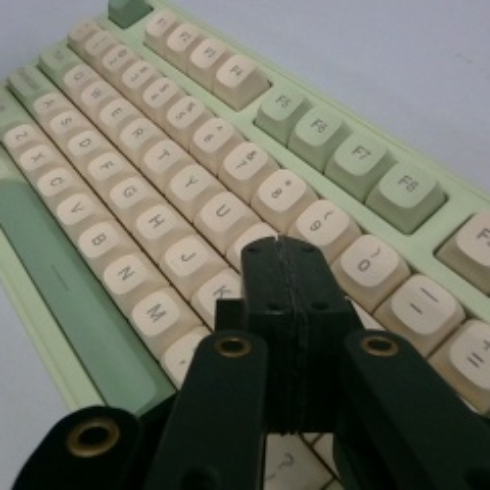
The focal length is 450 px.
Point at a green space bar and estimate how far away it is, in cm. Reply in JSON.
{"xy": [129, 378], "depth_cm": 12.9}
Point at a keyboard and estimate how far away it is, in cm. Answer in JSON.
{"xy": [150, 152], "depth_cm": 17.4}
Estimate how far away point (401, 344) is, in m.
0.067
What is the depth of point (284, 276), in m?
0.087
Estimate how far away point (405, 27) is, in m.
0.237
